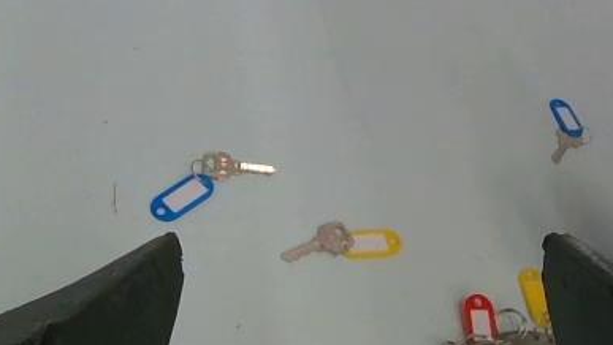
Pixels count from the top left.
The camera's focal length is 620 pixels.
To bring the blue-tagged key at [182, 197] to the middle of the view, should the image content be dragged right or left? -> right
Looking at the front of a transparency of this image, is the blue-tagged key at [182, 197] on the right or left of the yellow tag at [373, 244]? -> left
